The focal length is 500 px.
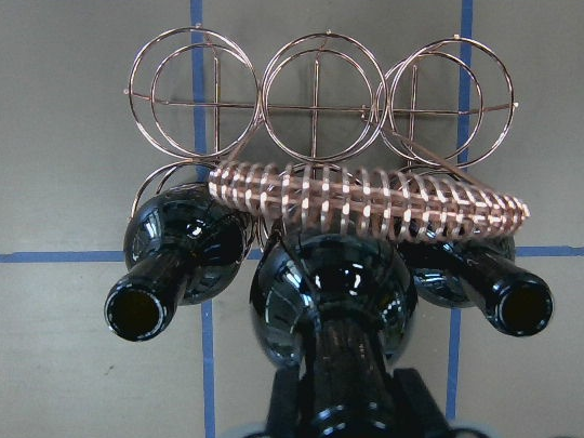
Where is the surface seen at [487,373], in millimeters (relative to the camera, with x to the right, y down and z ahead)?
(193, 153, 488)

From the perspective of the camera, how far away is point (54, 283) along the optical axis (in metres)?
0.476

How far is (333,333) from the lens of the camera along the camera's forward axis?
166mm

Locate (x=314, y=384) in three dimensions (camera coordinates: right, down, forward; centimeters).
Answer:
(0.6, 4.8, 14.4)

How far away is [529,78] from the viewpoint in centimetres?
44.0

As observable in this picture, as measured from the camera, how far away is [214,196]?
14.4 cm

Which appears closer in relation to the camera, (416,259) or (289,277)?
(289,277)

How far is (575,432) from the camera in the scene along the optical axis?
49.8 cm

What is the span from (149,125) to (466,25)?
0.295 metres

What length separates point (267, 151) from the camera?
451 mm

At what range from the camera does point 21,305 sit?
480 mm

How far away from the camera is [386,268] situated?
0.200 meters

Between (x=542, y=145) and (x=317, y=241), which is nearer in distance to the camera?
(x=317, y=241)

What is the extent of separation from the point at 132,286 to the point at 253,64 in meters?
0.284

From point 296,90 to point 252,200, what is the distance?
32.5cm

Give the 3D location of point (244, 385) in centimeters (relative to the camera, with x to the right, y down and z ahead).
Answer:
(-4.6, 16.2, 49.2)

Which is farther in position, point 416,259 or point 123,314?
point 416,259

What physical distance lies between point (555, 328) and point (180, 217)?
15.30 inches

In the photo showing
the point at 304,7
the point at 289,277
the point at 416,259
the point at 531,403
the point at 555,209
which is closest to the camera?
the point at 289,277

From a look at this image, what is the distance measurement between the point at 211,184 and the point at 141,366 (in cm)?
39.6

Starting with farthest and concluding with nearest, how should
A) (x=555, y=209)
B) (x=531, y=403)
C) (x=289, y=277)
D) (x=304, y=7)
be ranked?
(x=531, y=403) > (x=555, y=209) > (x=304, y=7) > (x=289, y=277)

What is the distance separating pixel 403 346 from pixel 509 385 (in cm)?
34.6

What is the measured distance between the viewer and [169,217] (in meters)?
0.291
